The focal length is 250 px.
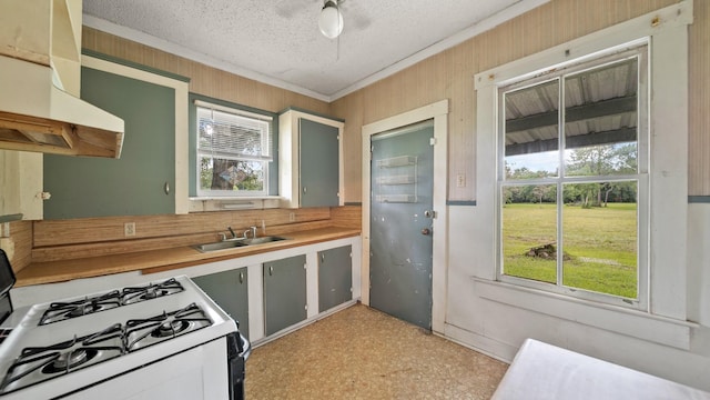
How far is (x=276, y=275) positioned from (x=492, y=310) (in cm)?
190

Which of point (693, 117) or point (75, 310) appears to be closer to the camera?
point (75, 310)

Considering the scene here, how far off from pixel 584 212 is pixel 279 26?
3.08m

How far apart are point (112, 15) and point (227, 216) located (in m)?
1.83

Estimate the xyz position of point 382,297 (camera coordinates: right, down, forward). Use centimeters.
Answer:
(31, 111, 288)

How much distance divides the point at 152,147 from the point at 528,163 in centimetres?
297

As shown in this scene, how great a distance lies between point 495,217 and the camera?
2047 millimetres

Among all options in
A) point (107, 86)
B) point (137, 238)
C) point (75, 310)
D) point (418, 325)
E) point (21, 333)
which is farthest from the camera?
point (418, 325)

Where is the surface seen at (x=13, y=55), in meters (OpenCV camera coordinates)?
(-0.95, -0.40, 0.70)

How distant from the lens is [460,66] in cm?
226

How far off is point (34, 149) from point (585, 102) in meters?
3.17

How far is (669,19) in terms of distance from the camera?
4.59 ft

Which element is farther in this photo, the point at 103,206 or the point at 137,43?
the point at 137,43

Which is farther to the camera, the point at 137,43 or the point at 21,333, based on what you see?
the point at 137,43

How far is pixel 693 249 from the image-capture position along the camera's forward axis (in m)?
1.36

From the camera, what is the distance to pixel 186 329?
95 cm

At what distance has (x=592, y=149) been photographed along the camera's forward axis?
178 centimetres

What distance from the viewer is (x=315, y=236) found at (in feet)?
9.15

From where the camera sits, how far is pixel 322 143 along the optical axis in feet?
10.3

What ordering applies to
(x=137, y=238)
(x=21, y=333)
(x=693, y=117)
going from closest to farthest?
(x=21, y=333)
(x=693, y=117)
(x=137, y=238)

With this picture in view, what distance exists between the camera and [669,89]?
1.40 meters

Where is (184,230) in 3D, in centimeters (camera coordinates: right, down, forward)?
(-161, 29, 238)

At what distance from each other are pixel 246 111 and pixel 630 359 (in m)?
3.67
